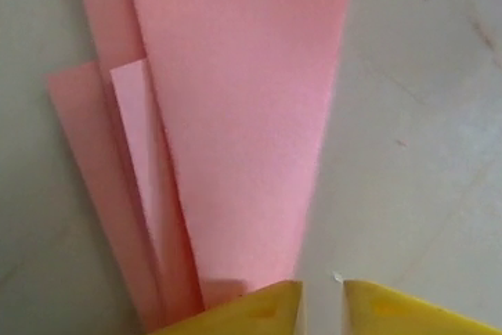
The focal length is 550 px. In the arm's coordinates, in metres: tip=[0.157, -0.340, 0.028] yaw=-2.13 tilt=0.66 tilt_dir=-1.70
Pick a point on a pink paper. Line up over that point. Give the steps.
Pink paper: at (152, 165)
Where the gripper would land: (292, 283)
Error right in the picture ≈ -0.027 m
Error up in the picture ≈ 0.029 m
Picture right, in the arm's axes = (cos(yaw), sin(yaw)) = (cos(-2.13), sin(-2.13)) = (-0.531, -0.848)
Picture up, in the arm's axes = (-sin(yaw), cos(yaw)) = (0.848, -0.531)
Move = error right * picture right + error up * picture up = -0.027 * (-0.531, -0.848) + 0.029 * (0.848, -0.531) = (0.039, 0.007) m
Target = tip + move = (0.157, -0.340) + (0.039, 0.007) = (0.196, -0.333) m
Length of the move = sqrt(0.039^2 + 0.007^2) = 0.040 m
Lined up already (within 0.02 m)? 0.040 >= 0.02, so no
